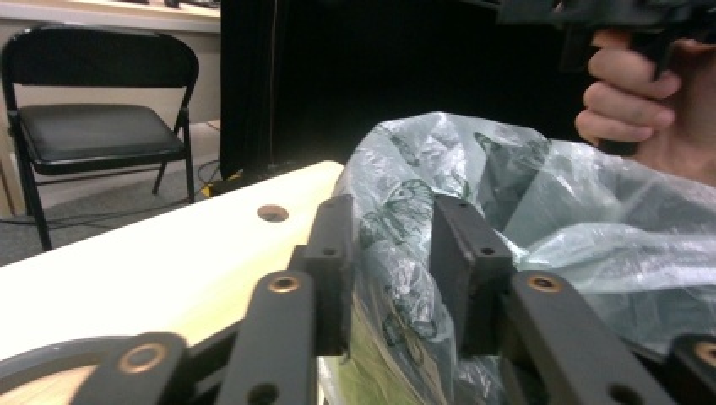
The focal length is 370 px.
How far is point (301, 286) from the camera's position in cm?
7.0

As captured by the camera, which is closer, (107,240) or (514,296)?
(514,296)

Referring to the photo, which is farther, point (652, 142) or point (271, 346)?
point (652, 142)

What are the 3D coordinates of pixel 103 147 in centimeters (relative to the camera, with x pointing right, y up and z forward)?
(-75.1, 16.2, 107.0)

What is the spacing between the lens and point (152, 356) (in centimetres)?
5.5

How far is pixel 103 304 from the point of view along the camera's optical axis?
37.1cm

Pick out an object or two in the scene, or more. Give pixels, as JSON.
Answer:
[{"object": "grey-green bin liner", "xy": [397, 221]}]

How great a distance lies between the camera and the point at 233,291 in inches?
16.80

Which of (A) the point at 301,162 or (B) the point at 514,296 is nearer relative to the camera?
(B) the point at 514,296

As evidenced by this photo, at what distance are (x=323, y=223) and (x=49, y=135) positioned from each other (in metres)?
1.317

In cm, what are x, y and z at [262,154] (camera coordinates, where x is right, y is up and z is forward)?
(-45.5, 22.7, 173.0)

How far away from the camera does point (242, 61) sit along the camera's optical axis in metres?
1.447

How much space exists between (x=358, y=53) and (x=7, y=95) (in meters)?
1.065

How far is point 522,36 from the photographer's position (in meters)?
1.092

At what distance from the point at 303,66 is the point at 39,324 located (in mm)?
1440

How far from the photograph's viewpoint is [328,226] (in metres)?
0.092

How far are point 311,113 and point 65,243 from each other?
1.047 metres

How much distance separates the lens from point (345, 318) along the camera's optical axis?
0.264ft
